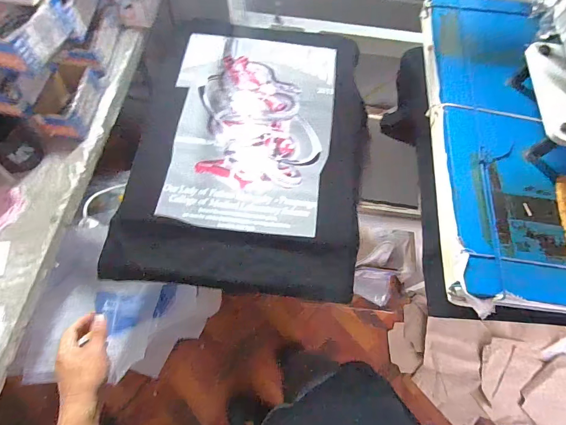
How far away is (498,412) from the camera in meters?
1.326

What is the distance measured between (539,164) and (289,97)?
1.530 feet

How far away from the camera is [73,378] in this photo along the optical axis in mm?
445

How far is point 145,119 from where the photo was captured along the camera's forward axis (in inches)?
39.04

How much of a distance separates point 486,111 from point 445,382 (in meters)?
1.233

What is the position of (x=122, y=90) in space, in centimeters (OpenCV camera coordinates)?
(-44.9, -34.0, 90.7)

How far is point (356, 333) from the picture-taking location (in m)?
1.452

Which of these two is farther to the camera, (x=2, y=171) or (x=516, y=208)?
(x=2, y=171)

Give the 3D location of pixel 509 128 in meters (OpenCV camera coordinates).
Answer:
(0.381, -0.141, 0.546)

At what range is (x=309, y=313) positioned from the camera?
1494 millimetres

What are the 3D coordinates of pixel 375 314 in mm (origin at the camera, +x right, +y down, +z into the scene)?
(413, 458, 1458)

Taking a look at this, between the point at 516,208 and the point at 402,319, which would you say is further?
the point at 402,319

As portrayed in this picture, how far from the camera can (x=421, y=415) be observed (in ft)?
4.332

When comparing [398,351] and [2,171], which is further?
[398,351]

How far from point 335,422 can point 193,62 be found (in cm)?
76.6

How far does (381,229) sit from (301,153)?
73.6 centimetres

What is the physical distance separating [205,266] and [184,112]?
318 millimetres

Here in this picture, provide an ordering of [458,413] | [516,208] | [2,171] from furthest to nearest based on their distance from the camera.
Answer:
[458,413], [2,171], [516,208]

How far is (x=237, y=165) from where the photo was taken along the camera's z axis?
62.7 centimetres

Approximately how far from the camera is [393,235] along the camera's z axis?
4.108 feet

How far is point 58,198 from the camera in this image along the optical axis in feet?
2.425

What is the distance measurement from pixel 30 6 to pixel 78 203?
1.299 feet

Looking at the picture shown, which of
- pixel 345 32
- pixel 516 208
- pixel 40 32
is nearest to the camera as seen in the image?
pixel 516 208
